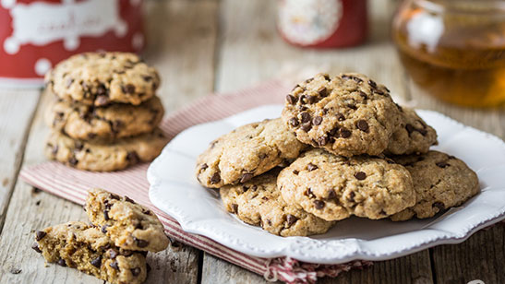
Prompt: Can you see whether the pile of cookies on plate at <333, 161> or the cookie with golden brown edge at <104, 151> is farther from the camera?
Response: the cookie with golden brown edge

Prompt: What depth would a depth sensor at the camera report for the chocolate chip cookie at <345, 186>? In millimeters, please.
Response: 568 mm

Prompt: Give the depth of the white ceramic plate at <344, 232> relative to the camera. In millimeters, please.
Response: 596 mm

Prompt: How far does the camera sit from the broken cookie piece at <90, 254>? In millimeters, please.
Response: 588 mm

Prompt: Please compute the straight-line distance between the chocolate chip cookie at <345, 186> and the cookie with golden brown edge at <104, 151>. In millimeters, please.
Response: 202 mm

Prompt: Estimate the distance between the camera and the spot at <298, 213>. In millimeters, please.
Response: 581 mm

